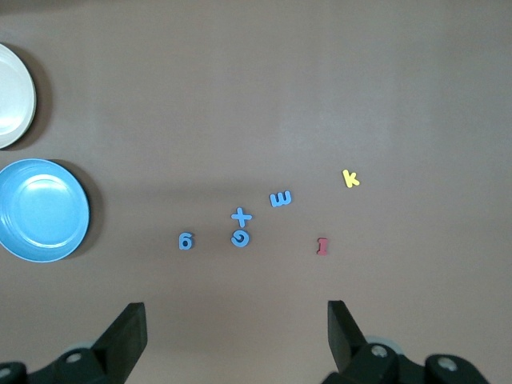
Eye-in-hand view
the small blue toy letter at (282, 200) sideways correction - 59 mm to the right
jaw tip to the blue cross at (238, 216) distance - 413 mm
